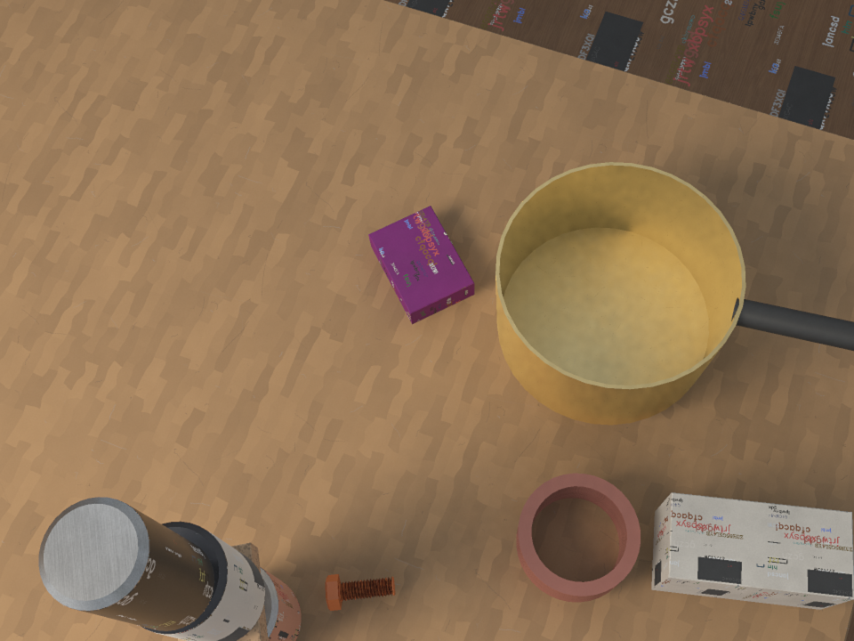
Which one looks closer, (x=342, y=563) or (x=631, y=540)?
(x=631, y=540)

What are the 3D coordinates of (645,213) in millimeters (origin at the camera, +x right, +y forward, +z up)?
(197, 909, 97)

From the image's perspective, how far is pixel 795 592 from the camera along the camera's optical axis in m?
0.749

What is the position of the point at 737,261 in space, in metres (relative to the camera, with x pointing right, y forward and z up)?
(0.252, 0.819, 0.048)

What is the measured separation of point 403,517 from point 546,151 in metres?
0.382

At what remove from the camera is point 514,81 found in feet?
3.343

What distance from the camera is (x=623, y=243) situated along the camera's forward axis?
0.944 meters

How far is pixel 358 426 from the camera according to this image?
89.7 centimetres

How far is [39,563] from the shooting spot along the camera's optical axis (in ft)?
1.562

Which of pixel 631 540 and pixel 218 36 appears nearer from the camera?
pixel 631 540

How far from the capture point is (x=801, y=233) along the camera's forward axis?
3.094 feet

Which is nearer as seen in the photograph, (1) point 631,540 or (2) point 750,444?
(1) point 631,540

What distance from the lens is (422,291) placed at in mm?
910

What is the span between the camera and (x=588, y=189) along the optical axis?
88.3 cm

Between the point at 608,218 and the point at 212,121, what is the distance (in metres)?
0.409

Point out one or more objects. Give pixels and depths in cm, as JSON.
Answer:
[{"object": "box", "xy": [422, 264], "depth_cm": 92.0}, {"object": "can", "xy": [124, 566], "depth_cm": 47.0}]

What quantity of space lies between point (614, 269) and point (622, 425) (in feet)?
0.487

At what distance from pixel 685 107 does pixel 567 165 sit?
0.135m
